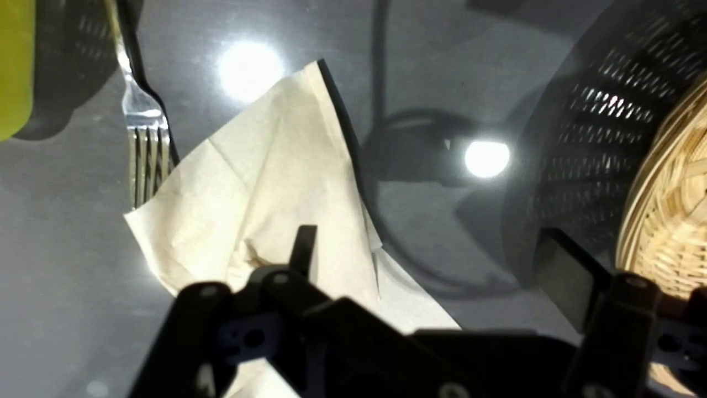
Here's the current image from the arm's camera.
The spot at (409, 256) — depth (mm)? 273 mm
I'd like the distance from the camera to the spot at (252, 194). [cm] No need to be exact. 26 cm
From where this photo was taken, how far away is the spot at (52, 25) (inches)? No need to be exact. 9 in
